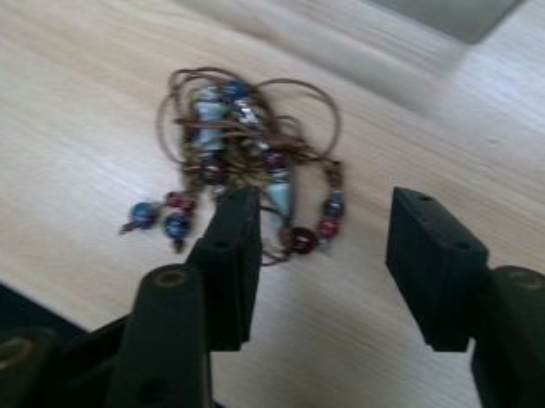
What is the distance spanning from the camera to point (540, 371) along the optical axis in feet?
0.157

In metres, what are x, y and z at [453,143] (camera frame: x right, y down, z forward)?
(0.062, -0.021, 0.123)

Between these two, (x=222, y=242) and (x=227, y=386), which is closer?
(x=222, y=242)

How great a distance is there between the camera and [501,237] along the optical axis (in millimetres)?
122

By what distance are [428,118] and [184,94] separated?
8.9cm

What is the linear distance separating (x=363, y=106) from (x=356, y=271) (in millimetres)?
59

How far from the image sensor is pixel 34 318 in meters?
0.158

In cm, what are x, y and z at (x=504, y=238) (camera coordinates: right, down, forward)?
(8.0, 1.2, 12.1)

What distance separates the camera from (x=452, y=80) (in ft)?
0.400

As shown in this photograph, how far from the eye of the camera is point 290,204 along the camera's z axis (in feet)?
0.425

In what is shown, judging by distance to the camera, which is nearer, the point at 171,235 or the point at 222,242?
the point at 222,242

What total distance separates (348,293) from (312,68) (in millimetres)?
82

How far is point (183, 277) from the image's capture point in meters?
0.071

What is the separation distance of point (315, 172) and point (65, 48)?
11.0cm

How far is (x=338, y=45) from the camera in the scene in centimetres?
12.9

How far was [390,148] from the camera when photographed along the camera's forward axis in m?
0.127
